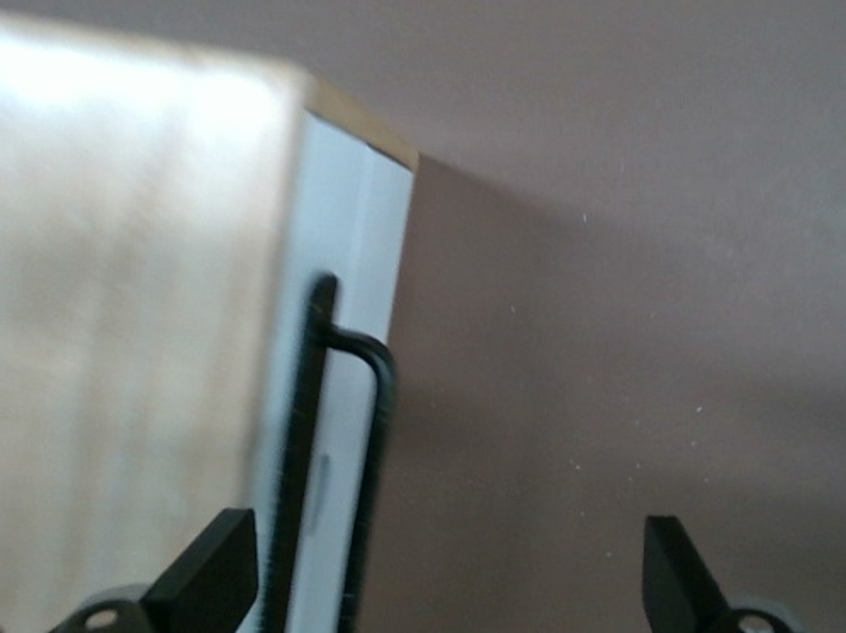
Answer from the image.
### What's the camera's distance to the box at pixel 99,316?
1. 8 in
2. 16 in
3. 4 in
1

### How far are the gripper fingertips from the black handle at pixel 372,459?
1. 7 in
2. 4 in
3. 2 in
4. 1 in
2

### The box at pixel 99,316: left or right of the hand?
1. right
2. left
2

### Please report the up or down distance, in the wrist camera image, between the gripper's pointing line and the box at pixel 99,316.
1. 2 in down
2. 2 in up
2

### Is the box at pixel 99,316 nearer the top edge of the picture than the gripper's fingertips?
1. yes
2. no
1

